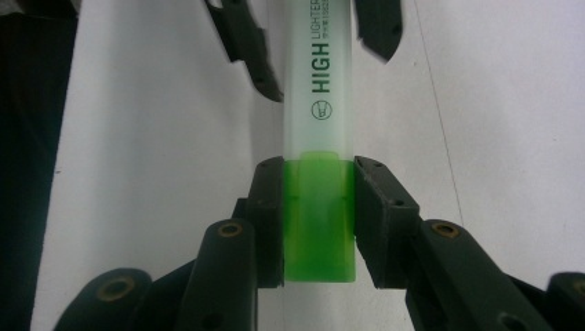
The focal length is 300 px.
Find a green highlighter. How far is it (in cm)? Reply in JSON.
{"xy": [319, 258], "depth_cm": 8.5}
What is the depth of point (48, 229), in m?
0.14
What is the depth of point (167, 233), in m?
0.14
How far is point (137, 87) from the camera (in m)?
0.16
